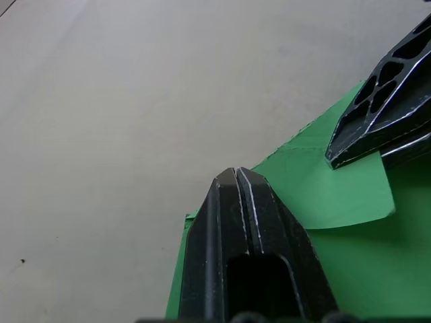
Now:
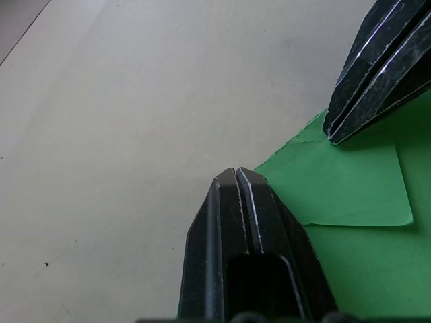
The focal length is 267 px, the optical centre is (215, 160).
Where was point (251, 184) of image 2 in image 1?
on the gripper
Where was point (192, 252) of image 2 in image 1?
on the gripper
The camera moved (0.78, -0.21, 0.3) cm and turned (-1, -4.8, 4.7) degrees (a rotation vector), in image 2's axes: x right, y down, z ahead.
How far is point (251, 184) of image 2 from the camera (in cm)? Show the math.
Same point in image 1: it moves with the camera, so can't triangulate
Estimated depth ≈ 7.5 cm
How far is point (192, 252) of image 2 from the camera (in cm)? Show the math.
Same point in image 1: it moves with the camera, so can't triangulate
Estimated depth ≈ 6.2 cm
